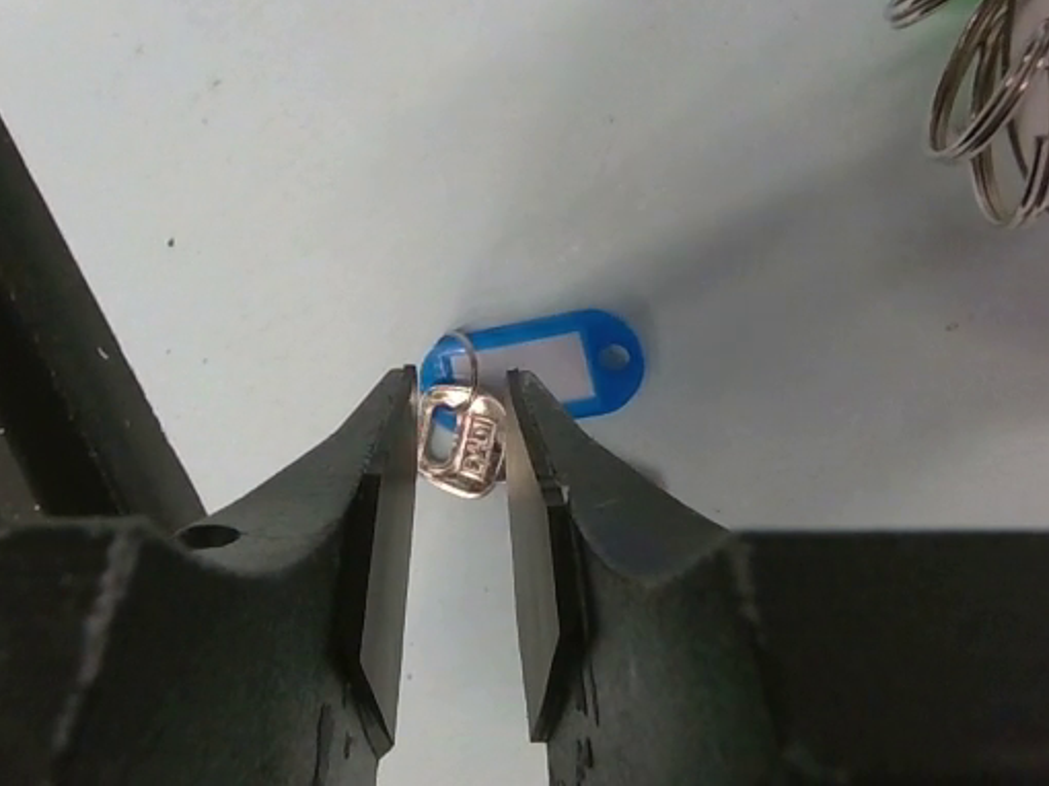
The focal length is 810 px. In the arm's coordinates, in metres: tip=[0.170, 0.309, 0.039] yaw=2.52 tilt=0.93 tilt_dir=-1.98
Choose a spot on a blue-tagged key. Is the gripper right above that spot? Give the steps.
Blue-tagged key: at (463, 439)
Going straight down, the gripper lands at: (491, 378)
Gap right in the picture ≈ -0.006 m
Gap up in the picture ≈ -0.013 m
Picture right, in the arm's axes = (cos(yaw), sin(yaw)) = (cos(2.52), sin(2.52)) = (-0.813, 0.582)
Picture up, in the arm's axes = (-sin(yaw), cos(yaw)) = (-0.582, -0.813)
Move = gap right · picture right + gap up · picture up = -0.006 · (-0.813, 0.582) + (-0.013) · (-0.582, -0.813) = (0.012, 0.007) m
Target = tip + move = (0.170, 0.309) + (0.012, 0.007) = (0.182, 0.316) m
Length of the move = √(0.012² + 0.007²) = 0.014 m
Lined up (within 0.02 m)? 0.014 < 0.02, so yes
